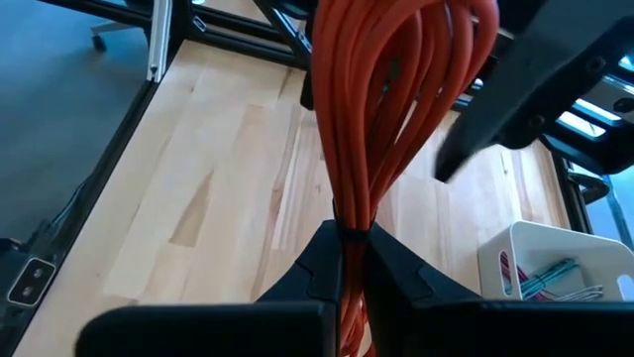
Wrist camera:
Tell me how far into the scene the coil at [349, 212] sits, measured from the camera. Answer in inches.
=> ~3.5 inches
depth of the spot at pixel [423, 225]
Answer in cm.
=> ~49.2 centimetres
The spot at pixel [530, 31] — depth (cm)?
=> ~9.5 centimetres
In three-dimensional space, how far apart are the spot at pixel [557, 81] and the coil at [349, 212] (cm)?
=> ~8.5 centimetres
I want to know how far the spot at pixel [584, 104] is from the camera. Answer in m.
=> ~0.133 metres
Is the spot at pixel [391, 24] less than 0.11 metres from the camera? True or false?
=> true
